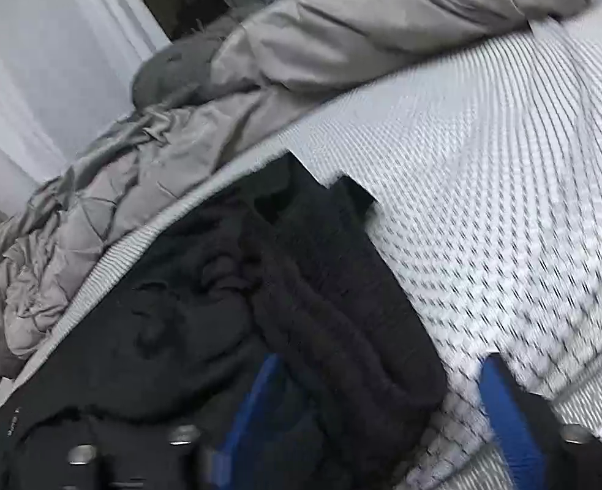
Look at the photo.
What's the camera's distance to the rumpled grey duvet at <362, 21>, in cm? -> about 47.1 centimetres
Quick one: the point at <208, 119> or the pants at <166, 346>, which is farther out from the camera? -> the point at <208, 119>
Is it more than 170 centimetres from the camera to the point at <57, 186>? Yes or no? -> no
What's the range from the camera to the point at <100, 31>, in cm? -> about 164.9 centimetres
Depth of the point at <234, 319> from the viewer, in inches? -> about 9.5 inches
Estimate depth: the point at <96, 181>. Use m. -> about 0.827 metres
